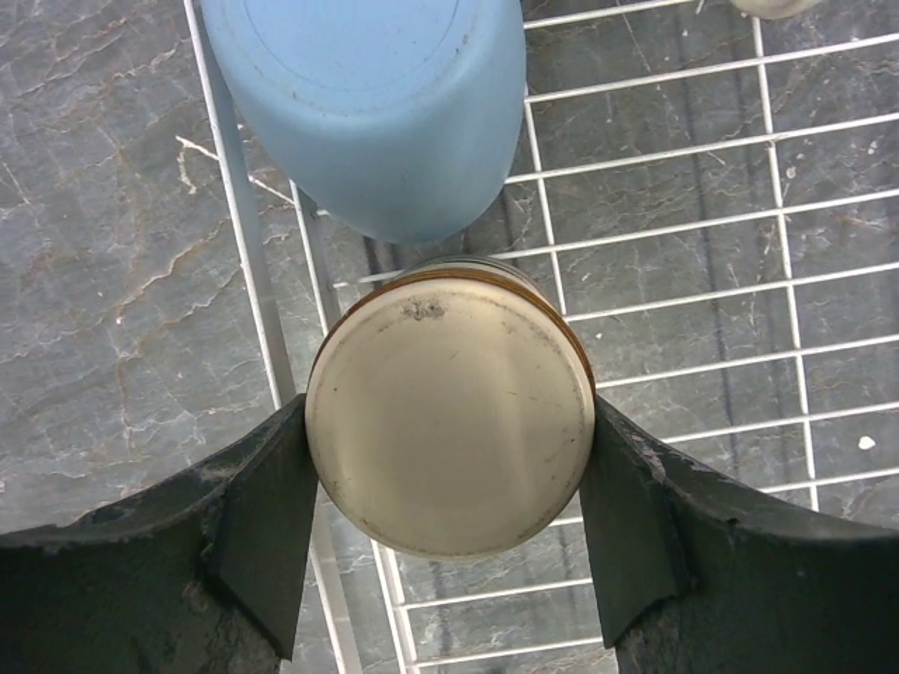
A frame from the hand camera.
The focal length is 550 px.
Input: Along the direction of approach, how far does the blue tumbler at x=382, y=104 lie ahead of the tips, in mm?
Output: 9
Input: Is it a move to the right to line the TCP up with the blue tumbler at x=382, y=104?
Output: no
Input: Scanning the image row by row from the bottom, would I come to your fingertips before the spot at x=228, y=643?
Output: no
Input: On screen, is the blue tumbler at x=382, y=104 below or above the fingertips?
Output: above
